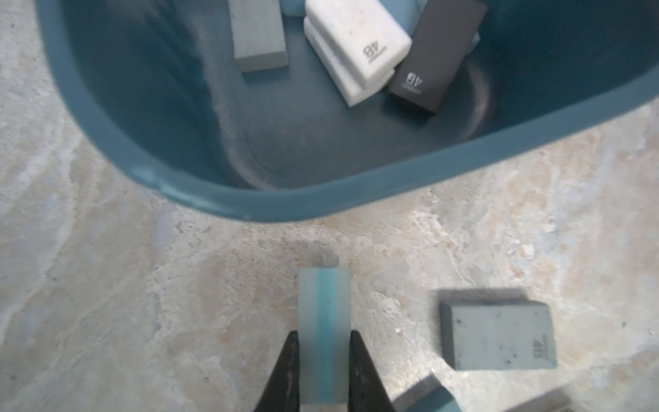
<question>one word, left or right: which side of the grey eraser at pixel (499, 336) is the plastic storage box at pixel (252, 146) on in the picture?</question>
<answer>Left</answer>
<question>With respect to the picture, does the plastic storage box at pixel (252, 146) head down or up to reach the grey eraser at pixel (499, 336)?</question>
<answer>Down</answer>
